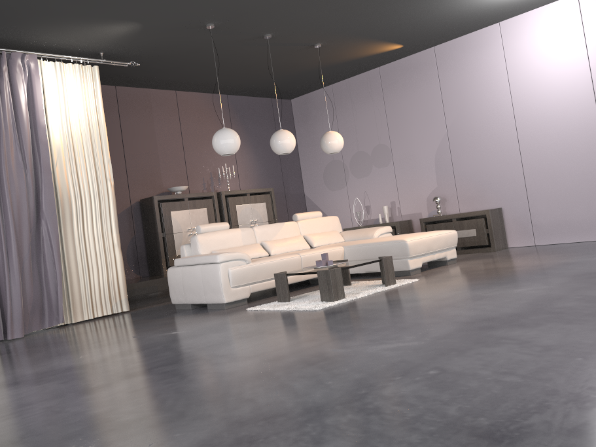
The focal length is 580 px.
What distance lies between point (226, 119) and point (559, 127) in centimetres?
494

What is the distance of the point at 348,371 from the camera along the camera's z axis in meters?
2.64

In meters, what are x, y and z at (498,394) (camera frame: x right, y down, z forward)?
(0.70, 0.59, 2.05)

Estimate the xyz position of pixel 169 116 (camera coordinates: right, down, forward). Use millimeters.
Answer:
(-1930, -1597, 8595)

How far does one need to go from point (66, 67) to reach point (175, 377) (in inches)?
182

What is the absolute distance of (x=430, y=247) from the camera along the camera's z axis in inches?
253

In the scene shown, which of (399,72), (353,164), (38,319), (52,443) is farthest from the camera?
(353,164)

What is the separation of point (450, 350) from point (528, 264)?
3.32 m

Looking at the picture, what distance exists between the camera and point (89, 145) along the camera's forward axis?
21.1 feet

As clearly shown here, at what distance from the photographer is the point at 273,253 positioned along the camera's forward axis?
262 inches

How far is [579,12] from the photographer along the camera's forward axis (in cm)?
698

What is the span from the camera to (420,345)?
2934 millimetres

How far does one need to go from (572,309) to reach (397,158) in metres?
5.89

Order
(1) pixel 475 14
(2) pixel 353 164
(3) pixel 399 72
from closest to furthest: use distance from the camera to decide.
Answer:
(1) pixel 475 14 → (3) pixel 399 72 → (2) pixel 353 164

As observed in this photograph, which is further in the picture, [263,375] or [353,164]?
[353,164]

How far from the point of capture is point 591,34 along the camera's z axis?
272 inches

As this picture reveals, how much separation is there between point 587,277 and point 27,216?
507cm

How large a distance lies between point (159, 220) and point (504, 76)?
5.01 m

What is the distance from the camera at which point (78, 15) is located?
5496 mm

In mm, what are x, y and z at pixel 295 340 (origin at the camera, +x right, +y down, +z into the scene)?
(-16, 705, 3524)

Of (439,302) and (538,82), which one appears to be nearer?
(439,302)

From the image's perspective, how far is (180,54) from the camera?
7.09 meters

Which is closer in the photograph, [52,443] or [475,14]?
[52,443]
